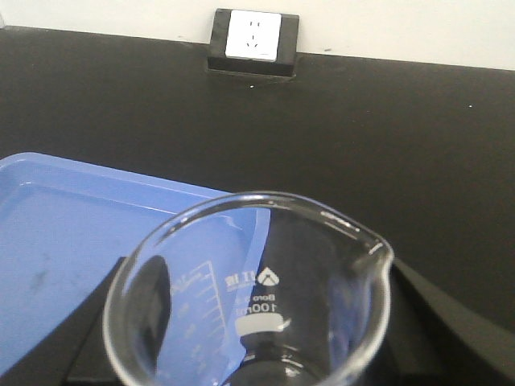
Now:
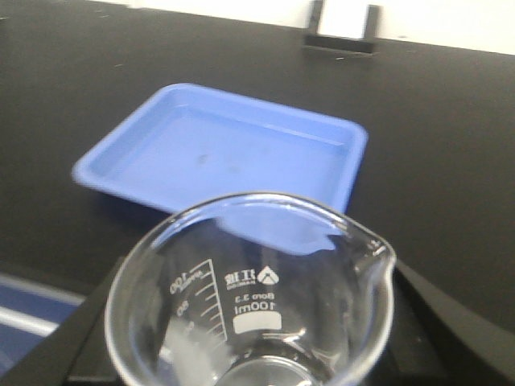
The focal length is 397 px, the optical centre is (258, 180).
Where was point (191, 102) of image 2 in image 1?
[39, 179]
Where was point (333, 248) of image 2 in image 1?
moved
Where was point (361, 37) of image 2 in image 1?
[278, 58]
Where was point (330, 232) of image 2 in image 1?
moved
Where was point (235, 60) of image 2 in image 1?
[117, 99]
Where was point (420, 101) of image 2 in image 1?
[349, 144]
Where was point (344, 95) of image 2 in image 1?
[256, 142]
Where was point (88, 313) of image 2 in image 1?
on the gripper
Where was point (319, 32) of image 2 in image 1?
[227, 53]
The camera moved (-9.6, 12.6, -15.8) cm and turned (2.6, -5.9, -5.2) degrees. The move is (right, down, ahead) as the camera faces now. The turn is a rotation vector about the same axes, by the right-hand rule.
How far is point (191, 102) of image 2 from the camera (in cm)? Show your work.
In image 1: (39, 179)
Lens distortion: small
Corrected for the turn = (39, 179) rotated by (-2.6, 5.9, 5.2) degrees = (90, 180)
Shift in x = 90 - 191 = -101 px
Pixels from centre = 90 - 258 = -168 px
Depth = (focal length * move right - pixels from centre * move ahead) / shift = (397 * (-9.6) - (-168) * (-15.8)) / (-101) = (-3811.2 - 2654.4) / (-101) = -6465.6 / (-101) = 64.0 cm
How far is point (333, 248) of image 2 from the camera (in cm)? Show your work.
In image 1: it moved, so can't triangulate
Estimated depth ≈ 11.8 cm
